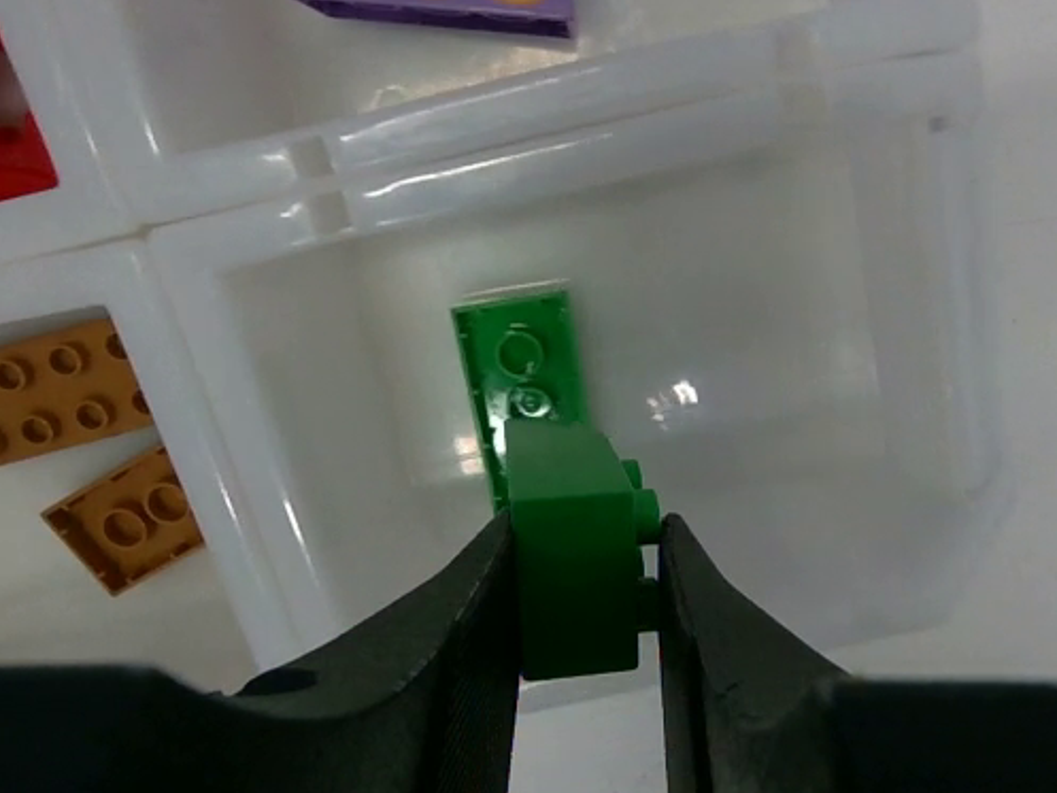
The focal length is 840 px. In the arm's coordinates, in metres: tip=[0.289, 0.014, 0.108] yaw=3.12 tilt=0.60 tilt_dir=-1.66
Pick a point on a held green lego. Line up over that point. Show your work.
Held green lego: pixel (579, 549)
Spot straight below the gripper: (593, 524)
Gap right in the picture ≈ -0.003 m
Gap up in the picture ≈ 0.002 m
Picture right, in the arm's axes = (cos(yaw), sin(yaw)) = (cos(3.12), sin(3.12)) = (-1.000, 0.022)
Picture up, in the arm's axes = (-sin(yaw), cos(yaw)) = (-0.022, -1.000)
Move = gap right × picture right + gap up × picture up = -0.003 × (-1.000, 0.022) + 0.002 × (-0.022, -1.000) = (0.003, -0.002) m
Goal = tip + move = (0.289, 0.014) + (0.003, -0.002) = (0.292, 0.012) m
Length of the move = √(0.003² + (-0.002)²) = 0.004 m
Lined up to begin with (within 0.02 m)? 0.004 < 0.02, so yes
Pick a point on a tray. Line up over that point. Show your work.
Tray: pixel (588, 107)
Spot straight below the gripper: (593, 524)
Gap right in the picture ≈ -0.002 m
Gap up in the picture ≈ 0.072 m
Picture right, in the arm's axes = (cos(yaw), sin(yaw)) = (cos(3.12), sin(3.12)) = (-1.000, 0.022)
Picture up, in the arm's axes = (-sin(yaw), cos(yaw)) = (-0.022, -1.000)
Move = gap right × picture right + gap up × picture up = -0.002 × (-1.000, 0.022) + 0.072 × (-0.022, -1.000) = (0.000, -0.072) m
Goal = tip + move = (0.289, 0.014) + (0.000, -0.072) = (0.289, -0.058) m
Length of the move = √(0.000² + (-0.072)²) = 0.072 m
Lined up to begin with (within 0.02 m)? 0.072 ≥ 0.02, so no
